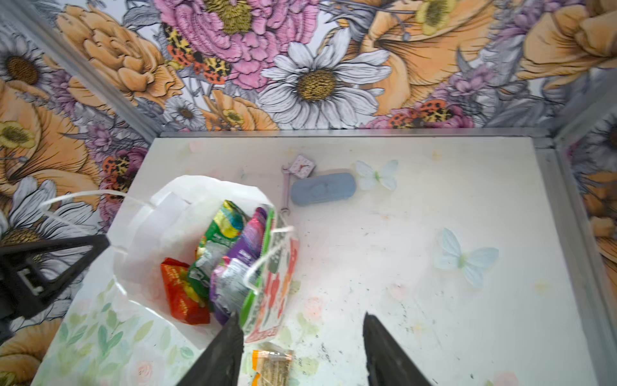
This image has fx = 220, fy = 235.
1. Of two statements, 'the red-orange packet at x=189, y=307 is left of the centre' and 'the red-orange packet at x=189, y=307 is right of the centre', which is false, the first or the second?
the second
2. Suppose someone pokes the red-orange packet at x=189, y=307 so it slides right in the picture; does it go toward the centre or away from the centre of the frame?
toward the centre
